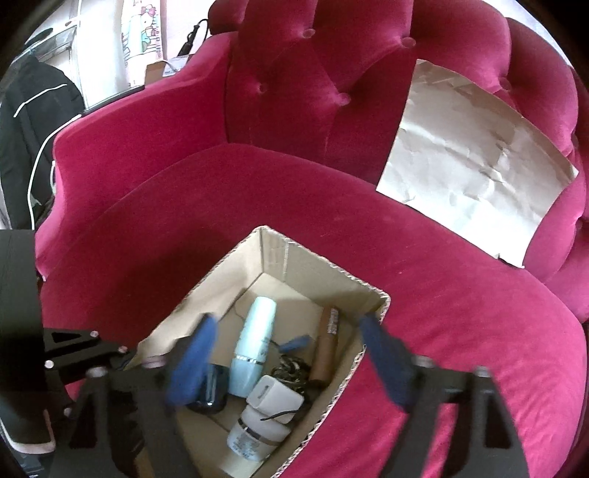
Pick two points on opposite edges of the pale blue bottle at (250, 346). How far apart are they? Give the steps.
True span ~ 2.7 cm
Endpoints: (236, 342), (268, 351)
Span in pixels = sqrt((268 - 236)**2 + (351 - 342)**2) = 33 px
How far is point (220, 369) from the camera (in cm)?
15.3
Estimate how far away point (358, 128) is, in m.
0.333
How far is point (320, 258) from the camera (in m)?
0.171
